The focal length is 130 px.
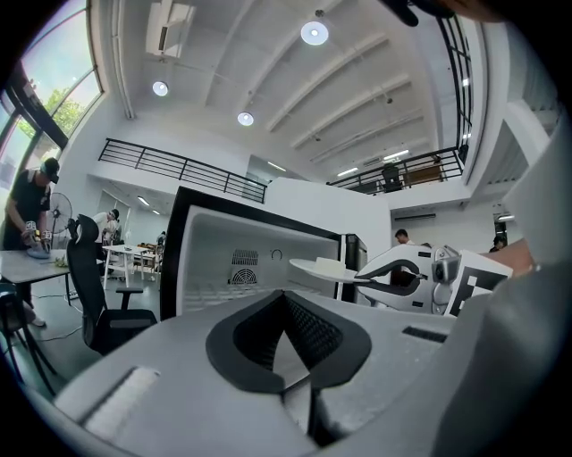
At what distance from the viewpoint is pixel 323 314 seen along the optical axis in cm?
6.9

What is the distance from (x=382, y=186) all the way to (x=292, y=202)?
8.188ft

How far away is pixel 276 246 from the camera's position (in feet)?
1.587

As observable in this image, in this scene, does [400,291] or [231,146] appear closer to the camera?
[400,291]

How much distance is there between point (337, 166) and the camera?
6.396 metres

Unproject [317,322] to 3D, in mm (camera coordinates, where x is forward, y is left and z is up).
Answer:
(68, -19, -56)

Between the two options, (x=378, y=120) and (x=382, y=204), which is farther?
(x=378, y=120)

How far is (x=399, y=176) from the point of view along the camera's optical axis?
2808 mm

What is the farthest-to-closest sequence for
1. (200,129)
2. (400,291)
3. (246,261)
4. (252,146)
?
1. (252,146)
2. (200,129)
3. (246,261)
4. (400,291)

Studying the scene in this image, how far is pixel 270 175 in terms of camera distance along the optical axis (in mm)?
5360

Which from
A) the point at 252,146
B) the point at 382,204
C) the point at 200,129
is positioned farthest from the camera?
the point at 252,146

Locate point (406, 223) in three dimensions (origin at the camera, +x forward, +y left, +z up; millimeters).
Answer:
(2979, -3312, 93)

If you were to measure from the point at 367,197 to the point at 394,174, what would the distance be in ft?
6.615

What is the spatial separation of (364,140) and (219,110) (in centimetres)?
576.4

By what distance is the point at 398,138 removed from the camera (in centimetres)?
386.5

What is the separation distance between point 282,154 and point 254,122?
1.770 metres

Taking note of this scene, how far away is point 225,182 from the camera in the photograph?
403.6 centimetres

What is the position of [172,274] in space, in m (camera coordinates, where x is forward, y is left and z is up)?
(0.134, 0.140, -0.059)

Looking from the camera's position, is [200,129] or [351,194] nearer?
[351,194]

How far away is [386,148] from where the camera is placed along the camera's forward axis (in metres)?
4.539

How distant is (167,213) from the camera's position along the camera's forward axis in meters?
3.906

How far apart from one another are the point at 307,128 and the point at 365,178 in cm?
312.2

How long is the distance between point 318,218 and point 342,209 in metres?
0.558
